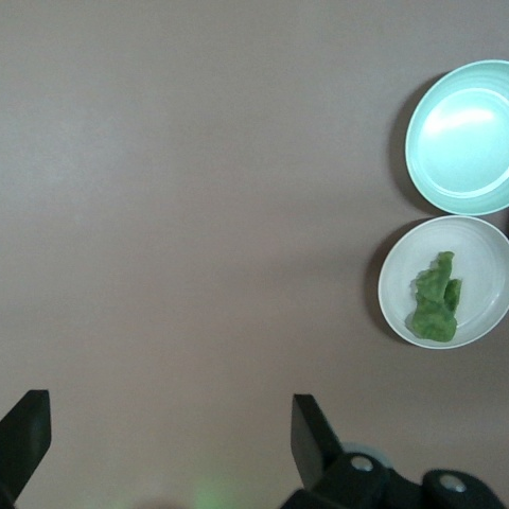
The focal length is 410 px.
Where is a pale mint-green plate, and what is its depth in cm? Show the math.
Location: (471, 127)
Edge pixels: (469, 64), (469, 214)
Span in the image = 214 - 64 = 150 px
Actual span ≈ 19.5 cm
Depth = focal length × actual span / span in the image = 410 × 19.5 / 150 = 53.3 cm
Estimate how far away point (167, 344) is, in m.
0.63
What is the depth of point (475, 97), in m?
0.55
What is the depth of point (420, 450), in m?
0.67
